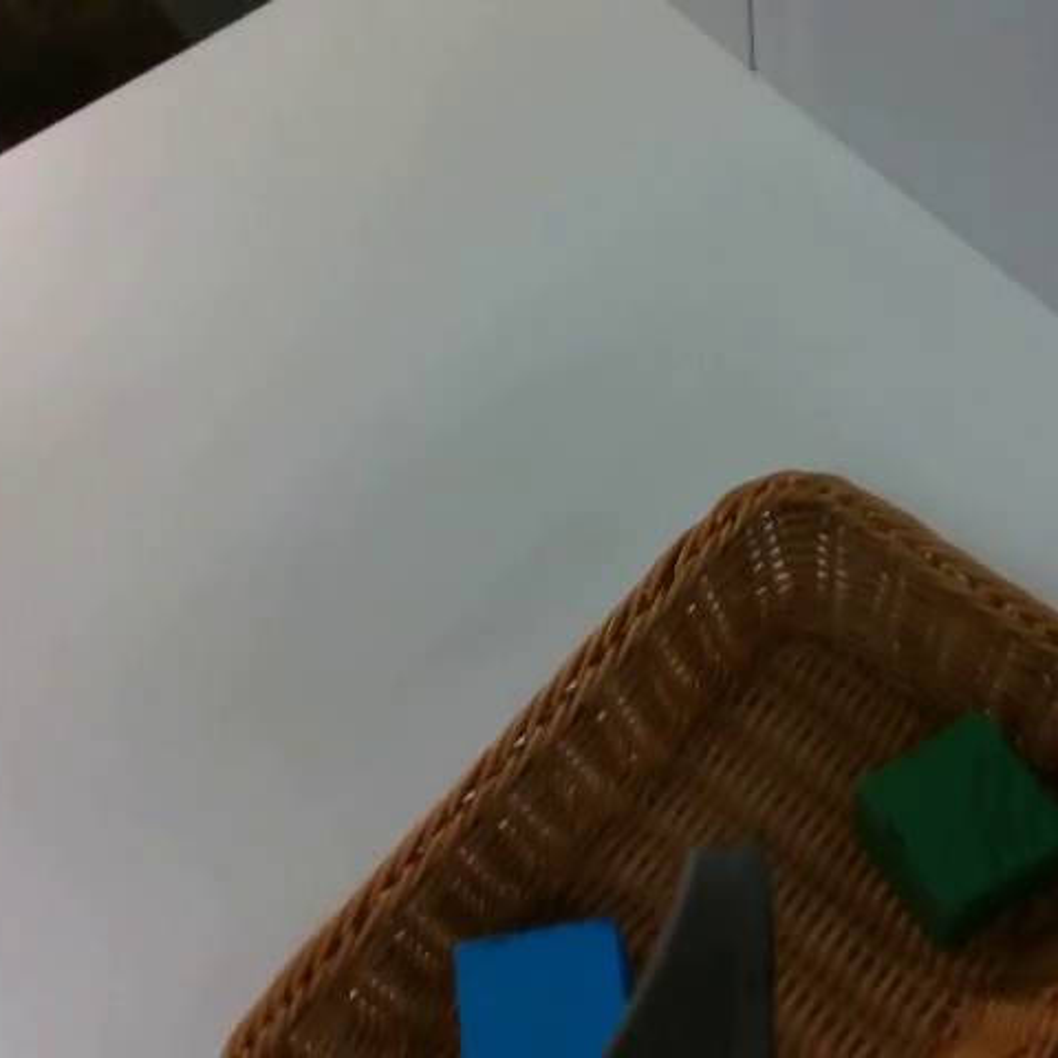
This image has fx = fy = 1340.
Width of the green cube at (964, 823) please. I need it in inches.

Around 2.4 in across.

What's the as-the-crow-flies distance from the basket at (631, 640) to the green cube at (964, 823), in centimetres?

About 12.2 cm.

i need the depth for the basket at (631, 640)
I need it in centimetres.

It's roughly 45.0 cm from the lens.

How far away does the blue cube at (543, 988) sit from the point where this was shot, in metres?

It's about 0.399 m away.

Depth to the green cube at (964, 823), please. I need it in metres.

I'd estimate 0.412 m.

